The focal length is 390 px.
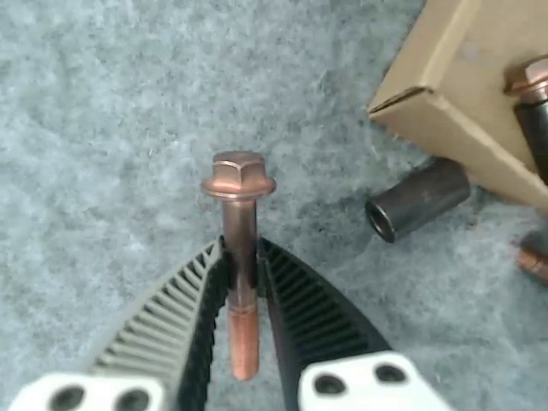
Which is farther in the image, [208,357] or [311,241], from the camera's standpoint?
[311,241]

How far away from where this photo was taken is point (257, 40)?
0.438ft

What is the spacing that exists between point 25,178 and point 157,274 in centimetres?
5.5

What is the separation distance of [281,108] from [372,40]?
4.0cm

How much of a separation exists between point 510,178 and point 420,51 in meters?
0.048

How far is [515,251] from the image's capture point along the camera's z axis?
5.64 inches

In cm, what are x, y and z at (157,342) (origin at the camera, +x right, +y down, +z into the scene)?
(-2.6, 3.0, 8.7)

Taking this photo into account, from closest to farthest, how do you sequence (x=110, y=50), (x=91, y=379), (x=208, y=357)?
(x=91, y=379)
(x=208, y=357)
(x=110, y=50)

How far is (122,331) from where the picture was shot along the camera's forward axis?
8.9cm

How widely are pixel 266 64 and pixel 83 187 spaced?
0.249 feet

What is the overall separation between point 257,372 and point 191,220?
0.059m

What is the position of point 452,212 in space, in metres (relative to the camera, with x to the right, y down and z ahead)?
(0.066, 0.002, 0.143)

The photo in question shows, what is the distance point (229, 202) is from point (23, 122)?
0.079m

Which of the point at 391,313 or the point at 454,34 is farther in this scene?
the point at 391,313

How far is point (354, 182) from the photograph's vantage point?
0.457 feet

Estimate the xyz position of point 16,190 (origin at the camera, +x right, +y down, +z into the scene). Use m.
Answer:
(-0.088, -0.006, 0.132)

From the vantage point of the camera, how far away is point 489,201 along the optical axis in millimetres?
143

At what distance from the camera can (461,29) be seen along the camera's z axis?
3.99 inches

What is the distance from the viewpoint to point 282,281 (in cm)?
10.8

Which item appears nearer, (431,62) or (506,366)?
(431,62)

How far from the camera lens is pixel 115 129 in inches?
5.22

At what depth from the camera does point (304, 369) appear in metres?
0.080

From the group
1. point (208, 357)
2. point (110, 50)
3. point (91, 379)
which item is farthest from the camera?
point (110, 50)
